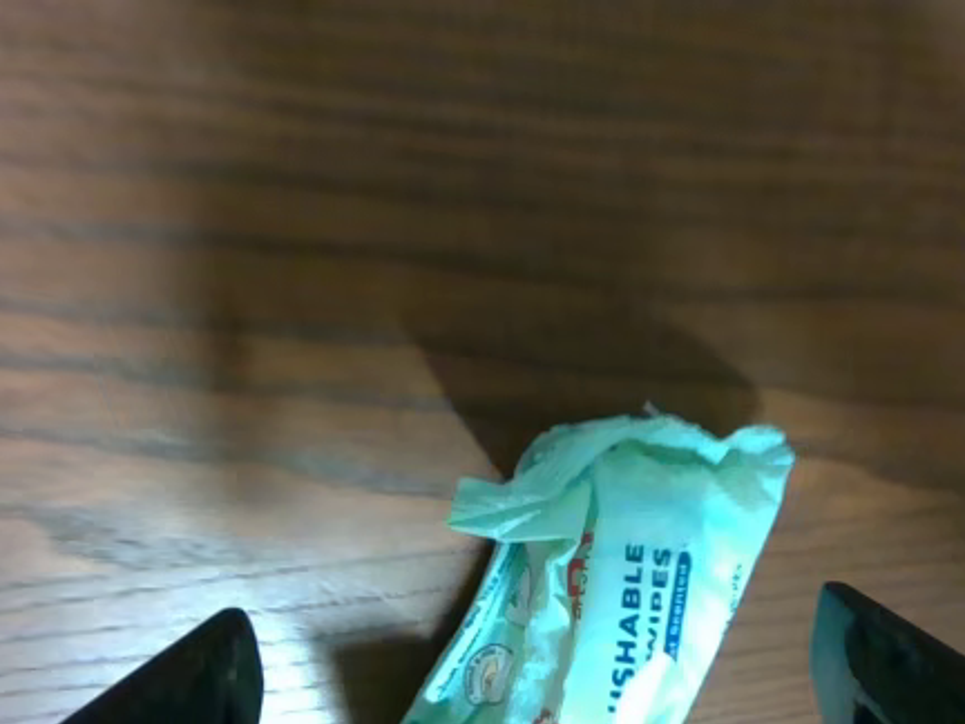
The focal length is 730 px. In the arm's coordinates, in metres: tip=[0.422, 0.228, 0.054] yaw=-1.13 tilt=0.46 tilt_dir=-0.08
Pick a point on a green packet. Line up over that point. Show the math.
Green packet: pixel (628, 517)
Where the gripper would land: (448, 555)
Offset right in the picture: about 0.024 m
Offset up in the picture: about 0.015 m
Picture right, in the arm's axes = (cos(yaw), sin(yaw)) = (cos(-1.13), sin(-1.13)) = (0.427, -0.904)
Picture up, in the arm's axes = (-sin(yaw), cos(yaw)) = (0.904, 0.427)
Move = offset right * picture right + offset up * picture up = 0.024 * (0.427, -0.904) + 0.015 * (0.904, 0.427) = (0.024, -0.015) m
Target = tip + move = (0.422, 0.228) + (0.024, -0.015) = (0.446, 0.213) m
Distance to move = sqrt(0.024^2 + (-0.015)^2) = 0.028 m
Lined up to begin with (within 0.02 m)? 0.028 >= 0.02, so no
